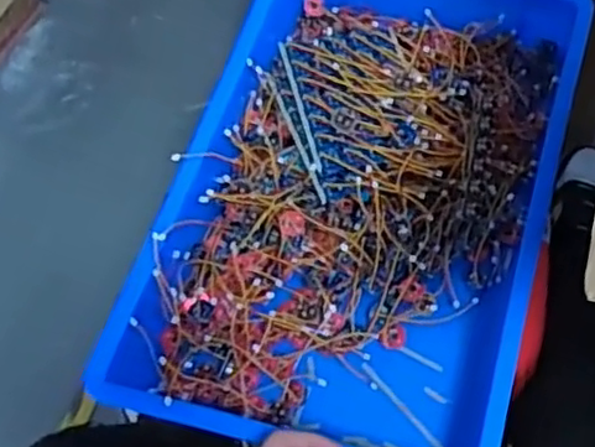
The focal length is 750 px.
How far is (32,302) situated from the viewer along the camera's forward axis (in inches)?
49.28

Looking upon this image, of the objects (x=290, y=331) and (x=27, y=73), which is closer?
(x=290, y=331)

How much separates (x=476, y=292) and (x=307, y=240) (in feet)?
0.481

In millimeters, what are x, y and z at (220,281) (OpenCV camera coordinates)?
(-59, 46, 617)

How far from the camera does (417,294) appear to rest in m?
0.600

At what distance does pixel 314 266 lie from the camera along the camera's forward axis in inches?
24.86

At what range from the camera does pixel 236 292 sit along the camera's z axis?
0.613 m

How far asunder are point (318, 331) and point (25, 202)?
0.786 m

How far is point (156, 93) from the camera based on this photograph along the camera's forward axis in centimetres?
140.8

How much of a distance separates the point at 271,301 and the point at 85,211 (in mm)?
774

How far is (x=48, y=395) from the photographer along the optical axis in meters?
1.272

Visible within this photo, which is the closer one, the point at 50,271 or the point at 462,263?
the point at 462,263

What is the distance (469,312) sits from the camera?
59.7 centimetres

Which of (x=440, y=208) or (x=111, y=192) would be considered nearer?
(x=440, y=208)

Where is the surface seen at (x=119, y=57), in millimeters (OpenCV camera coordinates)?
(-314, -301, 1415)

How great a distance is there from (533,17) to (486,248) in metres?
0.231

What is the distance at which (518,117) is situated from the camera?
2.100 feet

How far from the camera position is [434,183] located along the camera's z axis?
2.014 ft

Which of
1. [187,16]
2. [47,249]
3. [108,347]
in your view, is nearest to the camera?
[108,347]

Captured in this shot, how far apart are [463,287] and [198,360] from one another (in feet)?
0.713

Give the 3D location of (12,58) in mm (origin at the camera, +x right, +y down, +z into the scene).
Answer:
(-475, -282, 1363)

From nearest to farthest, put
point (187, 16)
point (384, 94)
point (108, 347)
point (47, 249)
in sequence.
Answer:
point (108, 347), point (384, 94), point (47, 249), point (187, 16)

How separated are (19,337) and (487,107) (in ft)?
2.954
